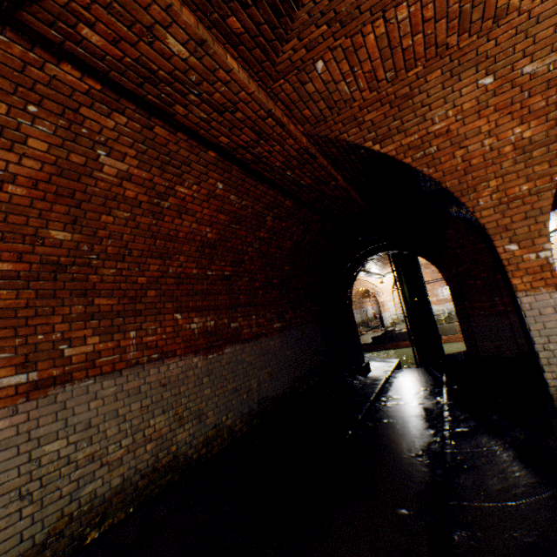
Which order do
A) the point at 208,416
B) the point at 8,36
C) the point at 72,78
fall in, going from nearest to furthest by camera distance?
the point at 8,36
the point at 72,78
the point at 208,416

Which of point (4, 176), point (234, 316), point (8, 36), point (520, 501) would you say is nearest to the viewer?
point (8, 36)

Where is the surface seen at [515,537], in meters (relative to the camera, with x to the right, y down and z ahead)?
(2.23, 2.43, 2.62)

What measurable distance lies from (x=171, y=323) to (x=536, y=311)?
518 centimetres

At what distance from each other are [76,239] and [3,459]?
217 centimetres

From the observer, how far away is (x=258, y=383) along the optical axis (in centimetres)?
585

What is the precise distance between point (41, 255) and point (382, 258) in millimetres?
14999

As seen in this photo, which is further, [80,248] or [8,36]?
[80,248]

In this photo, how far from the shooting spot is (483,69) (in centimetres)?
293

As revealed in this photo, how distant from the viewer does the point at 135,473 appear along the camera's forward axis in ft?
11.3

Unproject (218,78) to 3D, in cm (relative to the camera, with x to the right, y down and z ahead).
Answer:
(-52, -175, 244)

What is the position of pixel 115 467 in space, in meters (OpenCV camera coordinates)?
(-1.92, 2.23, 3.28)

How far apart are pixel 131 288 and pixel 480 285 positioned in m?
8.86

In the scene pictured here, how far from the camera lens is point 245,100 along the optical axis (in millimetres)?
2729

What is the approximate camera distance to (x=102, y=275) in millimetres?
3453

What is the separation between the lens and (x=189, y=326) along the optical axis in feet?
15.2

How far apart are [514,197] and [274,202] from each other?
3.56m

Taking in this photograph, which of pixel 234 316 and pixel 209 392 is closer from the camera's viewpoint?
pixel 209 392

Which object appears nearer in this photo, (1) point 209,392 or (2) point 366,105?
(2) point 366,105

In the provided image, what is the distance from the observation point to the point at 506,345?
7656mm

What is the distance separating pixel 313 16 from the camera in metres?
2.05

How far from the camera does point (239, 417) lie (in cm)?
518

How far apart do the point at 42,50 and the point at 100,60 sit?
1.26 ft
